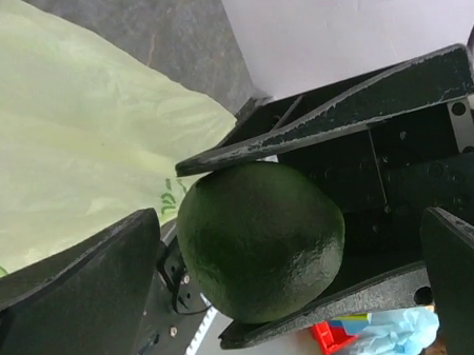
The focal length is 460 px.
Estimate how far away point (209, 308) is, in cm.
53.6
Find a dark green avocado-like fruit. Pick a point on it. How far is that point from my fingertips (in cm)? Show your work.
Where the fingertips would meet: pixel (288, 216), depth ~ 14.9 cm
Dark green avocado-like fruit: pixel (260, 223), depth ~ 14.2 cm
Forward = object depth - fingertip depth = 14.2 - 14.9 = -0.7 cm
Right of the fingertips ~ -0.9 cm
Down from the fingertips ~ 0.2 cm
Distance = sqrt(forward**2 + right**2 + down**2) = sqrt((-0.7)**2 + (-0.9)**2 + 0.2**2) = 1.2 cm
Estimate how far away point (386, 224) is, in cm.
21.5
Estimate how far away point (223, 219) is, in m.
0.144
